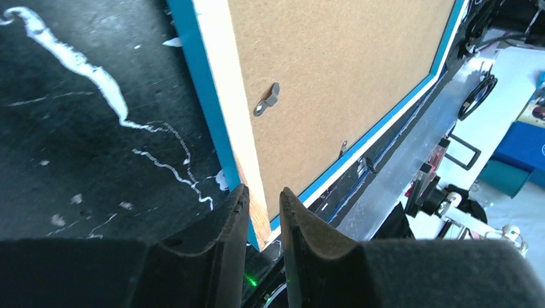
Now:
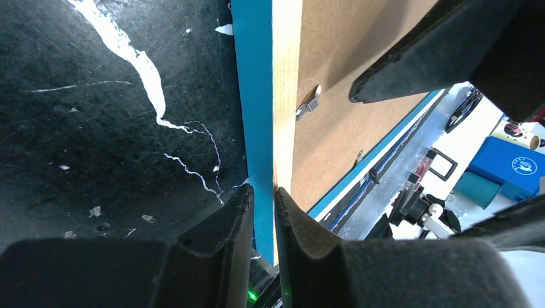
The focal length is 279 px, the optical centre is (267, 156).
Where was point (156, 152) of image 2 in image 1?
[125, 148]
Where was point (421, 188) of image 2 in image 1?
[437, 178]
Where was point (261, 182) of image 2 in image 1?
[234, 172]
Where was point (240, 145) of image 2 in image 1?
[208, 141]
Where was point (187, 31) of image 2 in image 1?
[137, 47]
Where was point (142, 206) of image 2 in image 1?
[119, 195]
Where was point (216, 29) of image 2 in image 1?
[164, 43]
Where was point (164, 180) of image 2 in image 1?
[136, 172]
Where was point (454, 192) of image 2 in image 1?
[478, 181]
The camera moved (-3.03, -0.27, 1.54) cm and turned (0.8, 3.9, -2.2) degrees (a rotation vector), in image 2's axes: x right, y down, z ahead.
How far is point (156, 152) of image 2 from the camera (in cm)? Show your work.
Same point in image 1: (125, 148)
Lens distortion: small
Corrected for the turn = (125, 148) rotated by (-0.8, -3.9, 2.2) degrees = (101, 146)
Disparity in x = 101 - 156 = -55 px
Pixels from centre = 101 - 267 = -166 px
Depth = (focal length × move right - pixels from centre × move ahead) / disparity = (279 × (-3.03) - (-166) × 1.54) / (-55) = (-845.37 - (-255.64)) / (-55) = -589.73 / (-55) = 10.7 cm
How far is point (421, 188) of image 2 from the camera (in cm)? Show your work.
Same point in image 1: (437, 178)
Lens distortion: small
Corrected for the turn = (437, 178) rotated by (-0.8, -3.9, 2.2) degrees = (411, 187)
Disparity in x = 411 - 421 = -10 px
Pixels from centre = 411 - 267 = 144 px
Depth = (focal length × move right - pixels from centre × move ahead) / disparity = (279 × (-3.03) - 144 × 1.54) / (-10) = (-845.37 - 221.76) / (-10) = -1067.13 / (-10) = 106.7 cm
